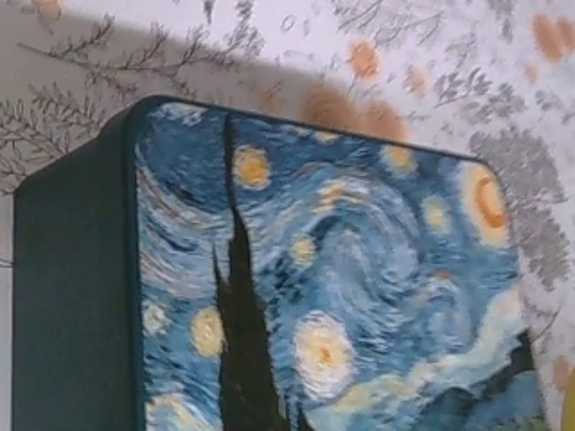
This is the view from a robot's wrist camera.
Prompt: What's the distance from my viewpoint to pixel (191, 15), in centimetres?
Response: 29 cm.

Prompt: What's the distance from my viewpoint to pixel (4, 306), in centimetres?
Response: 21 cm.

Prompt: What's the distance from my viewpoint to pixel (482, 412), in centimetres?
Response: 24 cm.

Prompt: What's the distance from my viewpoint to pixel (132, 158), in centimetres?
Response: 17 cm.

